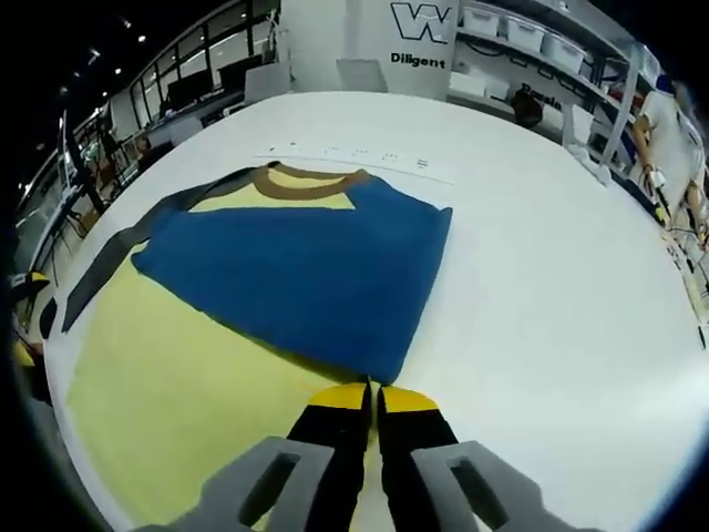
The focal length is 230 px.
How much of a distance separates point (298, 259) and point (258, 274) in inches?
1.26

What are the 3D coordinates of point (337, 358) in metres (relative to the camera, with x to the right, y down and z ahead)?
(-0.017, 0.046, 0.125)

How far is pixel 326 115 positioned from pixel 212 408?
1.787ft

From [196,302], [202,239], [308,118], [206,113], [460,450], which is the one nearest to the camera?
[460,450]

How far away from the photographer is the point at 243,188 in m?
0.233

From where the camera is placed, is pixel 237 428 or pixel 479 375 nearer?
pixel 237 428

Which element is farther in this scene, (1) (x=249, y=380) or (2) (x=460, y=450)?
(1) (x=249, y=380)

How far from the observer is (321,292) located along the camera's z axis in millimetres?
150

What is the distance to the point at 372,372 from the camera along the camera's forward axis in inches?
4.64

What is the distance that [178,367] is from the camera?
0.376 ft

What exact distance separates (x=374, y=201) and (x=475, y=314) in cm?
13.4

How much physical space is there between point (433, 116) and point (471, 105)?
4.913 ft

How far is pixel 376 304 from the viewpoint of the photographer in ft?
0.472

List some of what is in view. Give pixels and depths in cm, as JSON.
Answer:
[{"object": "brown collar", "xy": [306, 186], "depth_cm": 22.9}, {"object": "blue sleeve", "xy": [299, 266], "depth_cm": 16.2}]

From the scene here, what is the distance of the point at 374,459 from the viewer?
0.311 feet

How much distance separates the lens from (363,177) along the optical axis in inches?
9.33

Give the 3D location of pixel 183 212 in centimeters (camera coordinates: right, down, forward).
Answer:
(-22.5, -8.0, 21.2)

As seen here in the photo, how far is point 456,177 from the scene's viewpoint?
257 millimetres
